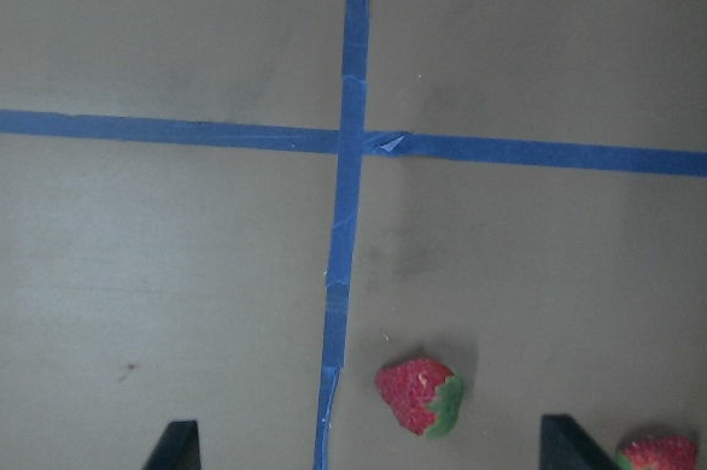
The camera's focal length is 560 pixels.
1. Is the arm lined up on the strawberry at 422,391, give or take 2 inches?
Yes.
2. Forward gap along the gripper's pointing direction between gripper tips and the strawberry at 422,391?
7.0 centimeters.
